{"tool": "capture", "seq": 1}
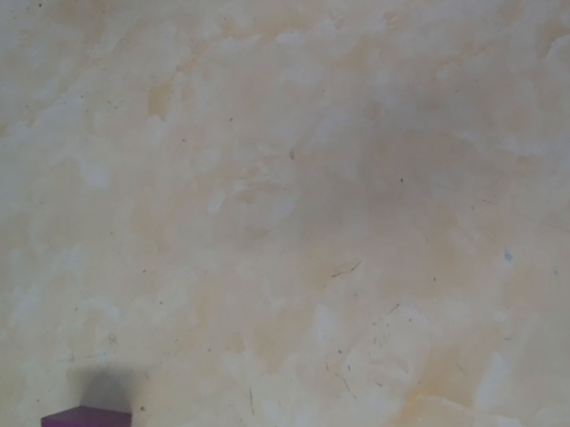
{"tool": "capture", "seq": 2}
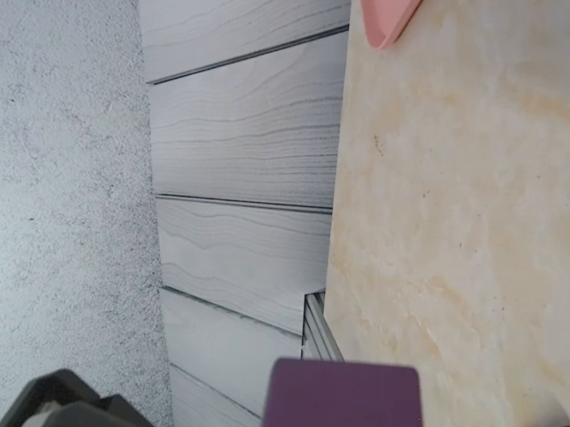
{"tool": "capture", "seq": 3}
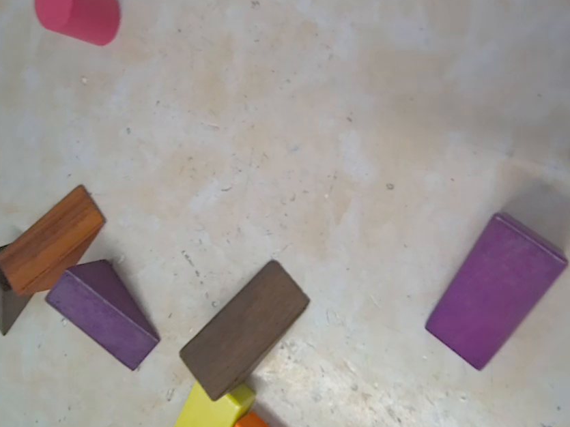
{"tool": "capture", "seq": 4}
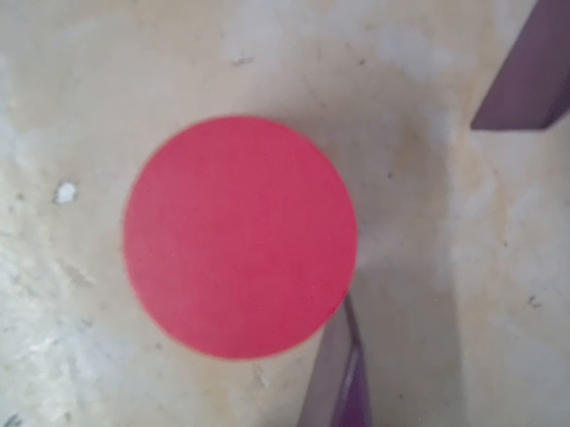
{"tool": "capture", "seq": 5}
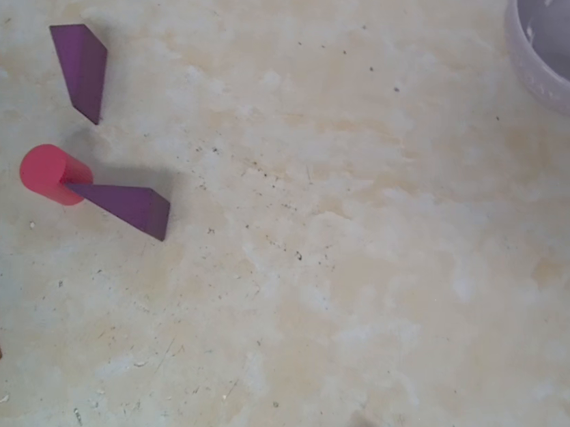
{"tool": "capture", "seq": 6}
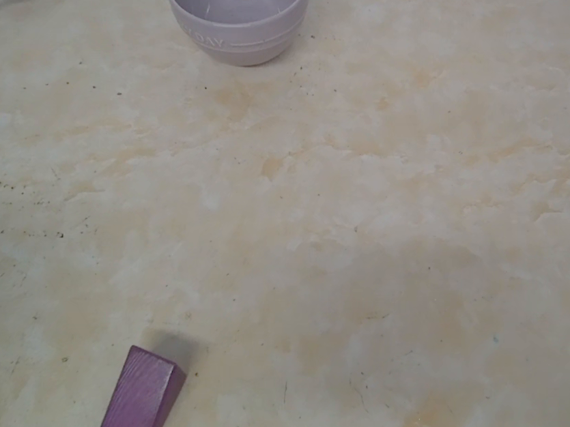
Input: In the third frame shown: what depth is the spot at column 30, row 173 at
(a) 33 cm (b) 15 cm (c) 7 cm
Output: a
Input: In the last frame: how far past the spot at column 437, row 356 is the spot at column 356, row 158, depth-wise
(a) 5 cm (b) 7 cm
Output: b
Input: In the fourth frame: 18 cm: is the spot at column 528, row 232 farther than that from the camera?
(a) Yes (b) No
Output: b
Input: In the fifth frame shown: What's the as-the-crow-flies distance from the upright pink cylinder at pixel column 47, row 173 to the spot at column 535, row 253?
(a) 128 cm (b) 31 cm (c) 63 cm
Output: b
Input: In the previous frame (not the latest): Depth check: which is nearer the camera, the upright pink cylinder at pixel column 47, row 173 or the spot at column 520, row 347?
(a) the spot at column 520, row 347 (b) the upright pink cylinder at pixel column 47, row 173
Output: a
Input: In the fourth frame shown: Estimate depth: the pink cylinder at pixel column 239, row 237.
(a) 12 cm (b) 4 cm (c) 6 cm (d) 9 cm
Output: c
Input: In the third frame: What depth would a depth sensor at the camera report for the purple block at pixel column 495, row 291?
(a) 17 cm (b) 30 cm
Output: a
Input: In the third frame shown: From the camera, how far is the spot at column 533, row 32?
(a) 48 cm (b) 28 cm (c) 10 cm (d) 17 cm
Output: d
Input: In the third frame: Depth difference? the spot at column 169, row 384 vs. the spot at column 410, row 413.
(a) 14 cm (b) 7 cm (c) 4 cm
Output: b
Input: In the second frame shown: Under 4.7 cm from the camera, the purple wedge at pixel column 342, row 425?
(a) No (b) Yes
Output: a
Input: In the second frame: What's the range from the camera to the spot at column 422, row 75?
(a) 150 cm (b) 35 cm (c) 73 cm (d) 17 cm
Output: b
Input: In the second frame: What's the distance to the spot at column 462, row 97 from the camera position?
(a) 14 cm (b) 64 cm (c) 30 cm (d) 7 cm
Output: c
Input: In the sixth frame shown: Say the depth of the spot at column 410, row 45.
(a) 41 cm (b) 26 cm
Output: a
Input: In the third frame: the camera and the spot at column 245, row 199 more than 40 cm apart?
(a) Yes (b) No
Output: b
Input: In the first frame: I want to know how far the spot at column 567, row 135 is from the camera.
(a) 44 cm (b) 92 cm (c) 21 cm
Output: c
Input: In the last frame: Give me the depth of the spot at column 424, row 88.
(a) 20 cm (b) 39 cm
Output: b
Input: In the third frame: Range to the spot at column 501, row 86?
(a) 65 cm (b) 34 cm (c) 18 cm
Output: c
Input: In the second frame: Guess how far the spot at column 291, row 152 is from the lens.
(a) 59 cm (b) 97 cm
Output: a
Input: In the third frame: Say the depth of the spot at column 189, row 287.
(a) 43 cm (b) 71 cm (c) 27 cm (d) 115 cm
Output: c
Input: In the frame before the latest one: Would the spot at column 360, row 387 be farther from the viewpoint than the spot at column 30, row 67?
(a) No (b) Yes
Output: a
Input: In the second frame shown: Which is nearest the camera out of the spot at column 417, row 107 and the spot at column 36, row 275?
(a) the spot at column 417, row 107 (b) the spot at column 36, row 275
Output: a
